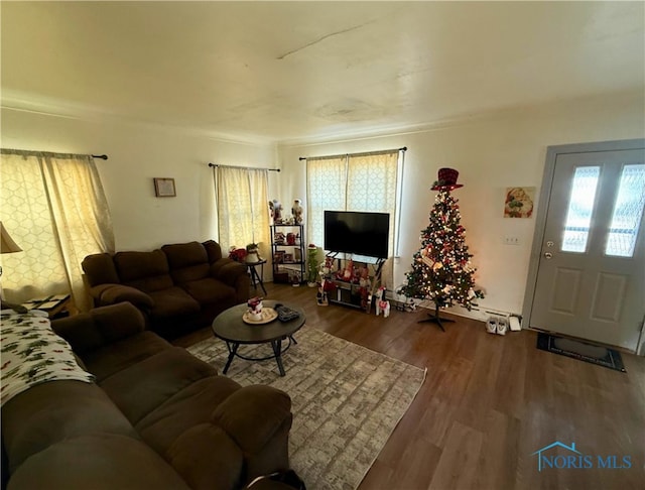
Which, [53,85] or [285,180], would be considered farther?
[285,180]

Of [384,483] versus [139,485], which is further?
[384,483]

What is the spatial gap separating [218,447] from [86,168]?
11.1 ft

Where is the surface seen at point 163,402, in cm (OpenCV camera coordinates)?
(-93, 92, 157)

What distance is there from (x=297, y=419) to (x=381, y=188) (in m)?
3.14

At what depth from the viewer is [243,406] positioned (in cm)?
127

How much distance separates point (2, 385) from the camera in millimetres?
1147

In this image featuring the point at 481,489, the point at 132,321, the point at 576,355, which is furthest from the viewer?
the point at 576,355

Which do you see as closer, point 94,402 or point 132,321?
point 94,402

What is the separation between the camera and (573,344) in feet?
9.48

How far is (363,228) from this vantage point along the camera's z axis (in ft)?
13.2

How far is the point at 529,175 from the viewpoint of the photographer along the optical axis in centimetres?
301

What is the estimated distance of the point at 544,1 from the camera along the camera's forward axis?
1.27 meters

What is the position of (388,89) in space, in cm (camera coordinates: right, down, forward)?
(59, -138, 238)

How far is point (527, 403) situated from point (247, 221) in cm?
421

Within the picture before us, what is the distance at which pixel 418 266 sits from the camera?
3377mm

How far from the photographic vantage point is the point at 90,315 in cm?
211

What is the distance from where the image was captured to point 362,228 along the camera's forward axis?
4027 millimetres

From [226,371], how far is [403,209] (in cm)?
304

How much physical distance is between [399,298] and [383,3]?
3489mm

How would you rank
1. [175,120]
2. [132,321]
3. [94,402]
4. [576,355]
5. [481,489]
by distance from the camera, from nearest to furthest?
[94,402] → [481,489] → [132,321] → [576,355] → [175,120]

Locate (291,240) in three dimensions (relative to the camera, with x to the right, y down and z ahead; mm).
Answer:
(-567, -84, 4945)

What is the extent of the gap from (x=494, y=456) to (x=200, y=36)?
3128 mm
